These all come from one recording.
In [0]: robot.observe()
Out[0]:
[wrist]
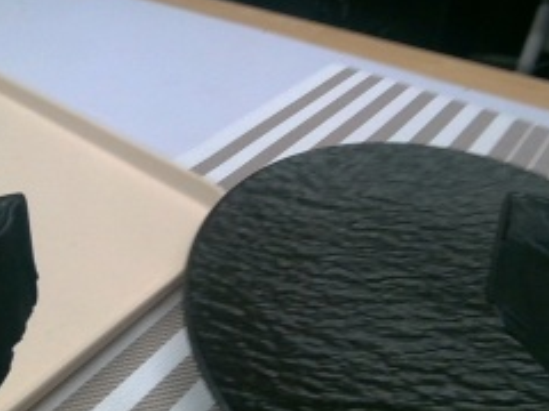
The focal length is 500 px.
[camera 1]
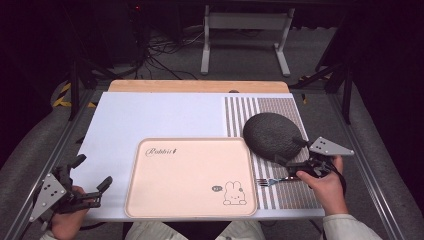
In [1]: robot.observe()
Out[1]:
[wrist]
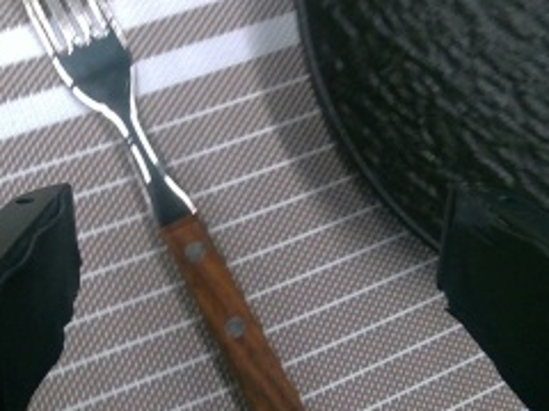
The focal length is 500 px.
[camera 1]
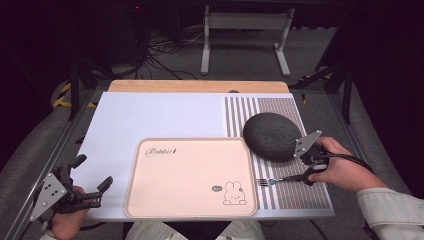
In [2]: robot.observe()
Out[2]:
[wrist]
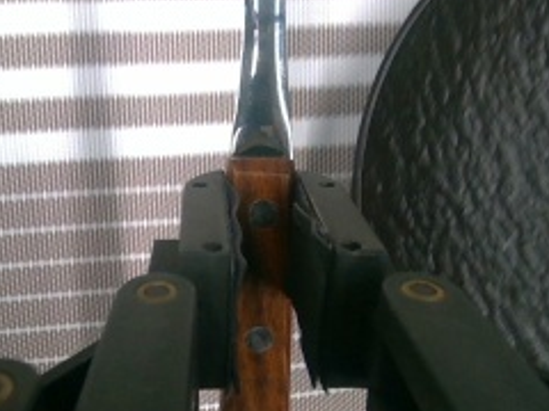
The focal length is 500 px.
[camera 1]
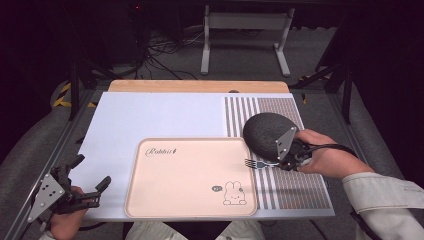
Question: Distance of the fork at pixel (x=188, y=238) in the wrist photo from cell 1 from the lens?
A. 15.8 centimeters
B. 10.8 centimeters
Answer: A

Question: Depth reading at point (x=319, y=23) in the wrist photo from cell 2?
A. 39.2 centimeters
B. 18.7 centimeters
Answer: B

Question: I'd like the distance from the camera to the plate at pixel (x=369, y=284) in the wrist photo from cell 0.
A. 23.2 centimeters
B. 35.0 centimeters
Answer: A

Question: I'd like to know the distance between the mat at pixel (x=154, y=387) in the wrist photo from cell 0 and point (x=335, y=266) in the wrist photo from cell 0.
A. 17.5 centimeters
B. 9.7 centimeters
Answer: B

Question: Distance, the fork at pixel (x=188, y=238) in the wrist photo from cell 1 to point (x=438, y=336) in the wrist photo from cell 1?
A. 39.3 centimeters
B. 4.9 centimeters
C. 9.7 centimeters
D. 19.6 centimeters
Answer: C

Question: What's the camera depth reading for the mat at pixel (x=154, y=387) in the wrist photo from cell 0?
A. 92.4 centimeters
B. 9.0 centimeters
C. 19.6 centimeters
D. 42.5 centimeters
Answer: C

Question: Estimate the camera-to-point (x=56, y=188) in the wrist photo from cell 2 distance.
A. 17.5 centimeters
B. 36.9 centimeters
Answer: A

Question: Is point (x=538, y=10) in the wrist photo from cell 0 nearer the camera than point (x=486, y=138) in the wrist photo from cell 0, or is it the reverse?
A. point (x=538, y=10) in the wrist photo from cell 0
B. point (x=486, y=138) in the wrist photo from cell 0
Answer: B

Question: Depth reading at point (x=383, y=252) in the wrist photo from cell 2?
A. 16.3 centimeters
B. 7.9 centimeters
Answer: B

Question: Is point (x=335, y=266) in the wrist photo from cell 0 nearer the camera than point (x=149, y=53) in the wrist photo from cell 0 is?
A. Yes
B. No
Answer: A

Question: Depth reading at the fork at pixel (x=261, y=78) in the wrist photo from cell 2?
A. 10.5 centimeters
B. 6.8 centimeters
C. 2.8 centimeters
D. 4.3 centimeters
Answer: A

